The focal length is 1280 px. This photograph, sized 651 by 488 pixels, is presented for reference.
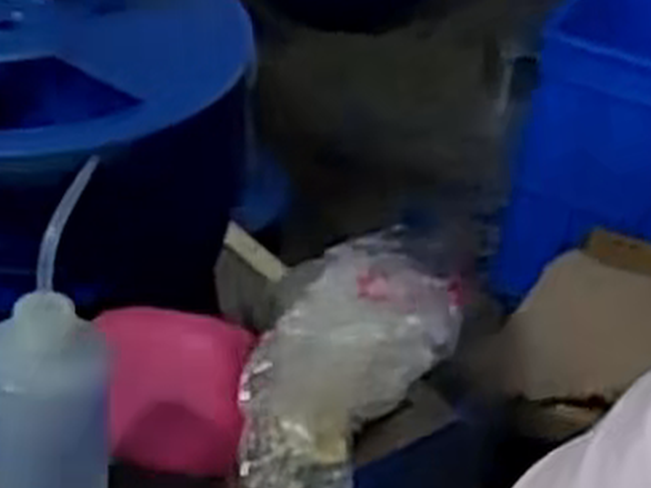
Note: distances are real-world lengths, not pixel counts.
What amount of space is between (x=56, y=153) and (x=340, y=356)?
226mm

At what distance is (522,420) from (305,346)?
14.98 inches

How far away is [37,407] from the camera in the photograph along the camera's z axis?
65.4 centimetres

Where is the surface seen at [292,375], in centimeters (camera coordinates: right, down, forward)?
(-2.0, 8.0, 78.1)

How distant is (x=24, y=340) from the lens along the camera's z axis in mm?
651

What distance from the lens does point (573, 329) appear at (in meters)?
1.299

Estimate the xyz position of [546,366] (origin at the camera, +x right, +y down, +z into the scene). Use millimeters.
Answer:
(219, 121, 1294)

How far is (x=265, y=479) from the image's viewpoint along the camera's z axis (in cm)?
76.0

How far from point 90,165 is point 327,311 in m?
0.219

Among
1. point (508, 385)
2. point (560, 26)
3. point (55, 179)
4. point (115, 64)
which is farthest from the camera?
point (560, 26)

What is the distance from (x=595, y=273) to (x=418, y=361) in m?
0.520

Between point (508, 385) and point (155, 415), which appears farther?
point (508, 385)

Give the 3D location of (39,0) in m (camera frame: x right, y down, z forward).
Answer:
(-0.203, -0.172, 0.899)

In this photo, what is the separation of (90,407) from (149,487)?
12.9 cm

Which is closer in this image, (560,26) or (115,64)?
(115,64)

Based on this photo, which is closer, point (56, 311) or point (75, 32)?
point (56, 311)

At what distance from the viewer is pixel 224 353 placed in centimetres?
78.5

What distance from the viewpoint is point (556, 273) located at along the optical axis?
51.35 inches

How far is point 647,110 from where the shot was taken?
1497mm

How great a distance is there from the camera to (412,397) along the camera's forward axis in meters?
0.881

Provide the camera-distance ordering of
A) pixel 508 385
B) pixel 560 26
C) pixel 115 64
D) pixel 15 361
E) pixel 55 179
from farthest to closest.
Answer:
pixel 560 26
pixel 508 385
pixel 115 64
pixel 55 179
pixel 15 361

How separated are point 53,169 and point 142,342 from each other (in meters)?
0.116

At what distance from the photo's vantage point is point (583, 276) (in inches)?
51.81
